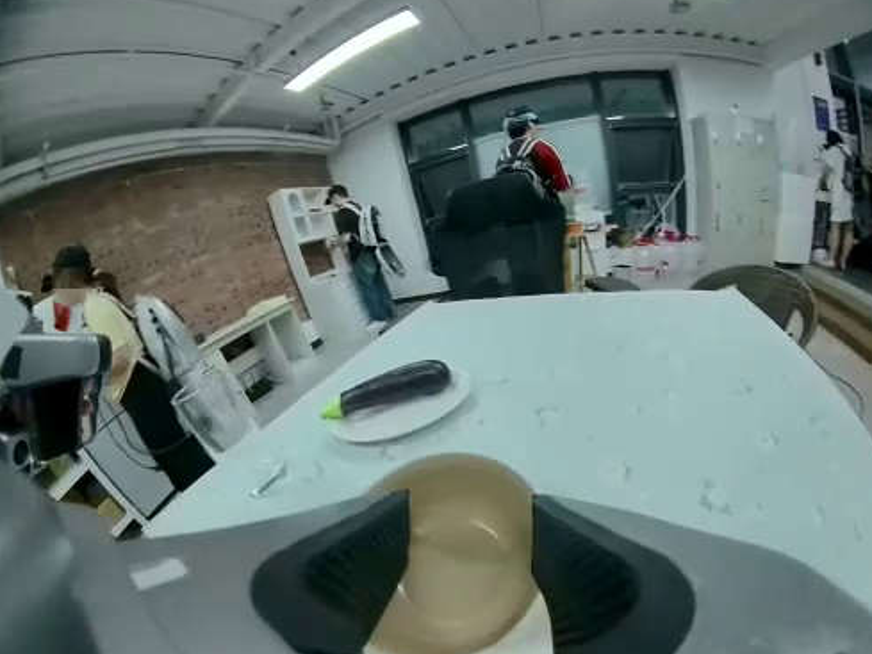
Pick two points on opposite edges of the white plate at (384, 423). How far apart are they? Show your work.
True size: about 15.4 cm
Edge pixels: (341, 439), (470, 385)
Apparent size = sqrt((470 - 341)^2 + (439 - 385)^2) = 140 px
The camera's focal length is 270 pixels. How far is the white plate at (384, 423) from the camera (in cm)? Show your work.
Depth = focal length * true size / apparent size = 270 * 15.4 / 140 = 29.7 cm
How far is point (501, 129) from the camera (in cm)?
274.1
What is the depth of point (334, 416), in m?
0.292
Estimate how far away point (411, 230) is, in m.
3.432
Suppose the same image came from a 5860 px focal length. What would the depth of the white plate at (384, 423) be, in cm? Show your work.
Depth = focal length * true size / apparent size = 5860 * 15.4 / 140 = 644.6 cm
